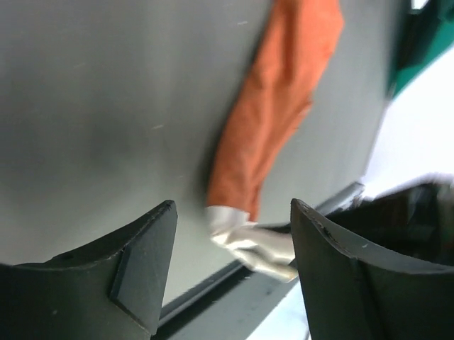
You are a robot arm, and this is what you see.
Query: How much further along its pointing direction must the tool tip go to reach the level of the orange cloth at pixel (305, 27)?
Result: Approx. 5.5 inches
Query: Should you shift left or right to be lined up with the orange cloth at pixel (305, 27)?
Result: Right
